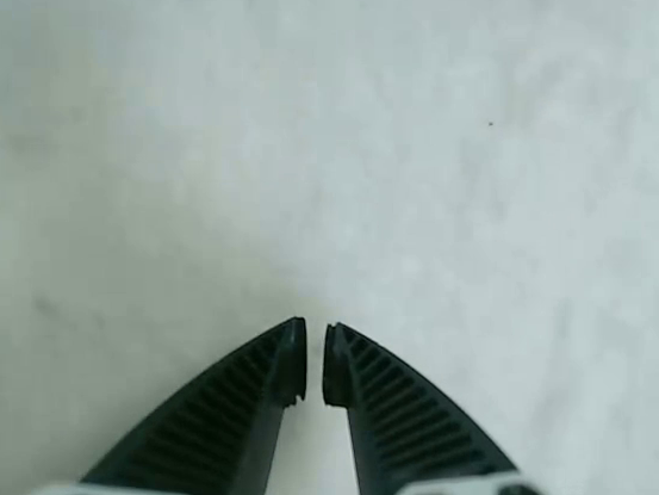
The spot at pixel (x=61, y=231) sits 13.6 centimeters from the camera.
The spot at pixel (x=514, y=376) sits 13.4 centimeters from the camera.
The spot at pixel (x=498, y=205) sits 13.8 centimeters from the camera.
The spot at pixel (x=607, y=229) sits 13.8 centimeters from the camera.
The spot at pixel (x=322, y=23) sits 14.1 centimeters from the camera.
